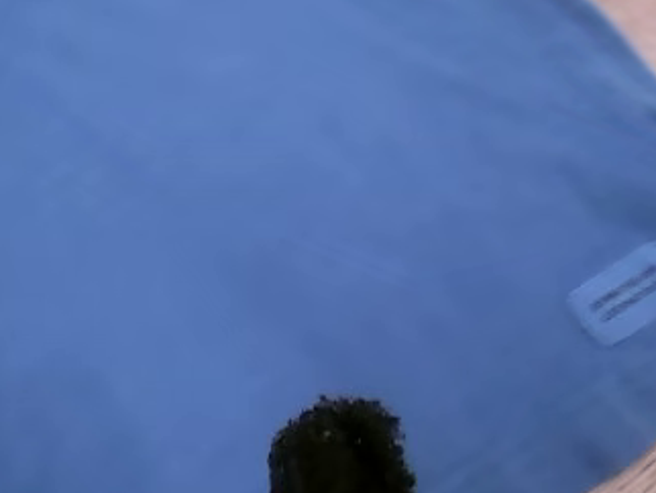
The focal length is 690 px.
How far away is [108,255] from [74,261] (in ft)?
0.037

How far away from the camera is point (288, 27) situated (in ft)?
0.790

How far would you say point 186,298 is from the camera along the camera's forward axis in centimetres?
21.1

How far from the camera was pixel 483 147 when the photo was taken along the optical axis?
23.1 cm

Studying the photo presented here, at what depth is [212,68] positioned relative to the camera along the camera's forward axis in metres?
0.235

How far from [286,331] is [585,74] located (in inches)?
5.19

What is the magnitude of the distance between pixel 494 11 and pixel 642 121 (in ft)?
0.198

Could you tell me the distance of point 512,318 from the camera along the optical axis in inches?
8.51

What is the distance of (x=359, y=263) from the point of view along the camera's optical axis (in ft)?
0.713

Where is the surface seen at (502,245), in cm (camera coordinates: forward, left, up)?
(22.2, -5.3, 0.1)

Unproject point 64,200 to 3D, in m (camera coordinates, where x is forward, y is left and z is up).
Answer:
(0.217, 0.086, 0.015)

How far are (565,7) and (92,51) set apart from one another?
6.54 inches

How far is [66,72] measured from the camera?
23.1cm

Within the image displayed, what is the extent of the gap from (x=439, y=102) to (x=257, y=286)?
8.7 centimetres

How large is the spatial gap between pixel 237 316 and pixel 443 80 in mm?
106

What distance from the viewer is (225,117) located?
0.229m

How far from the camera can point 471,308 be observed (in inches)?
8.50

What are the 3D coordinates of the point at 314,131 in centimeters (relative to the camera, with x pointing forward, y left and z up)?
(23.1, 0.4, 3.9)
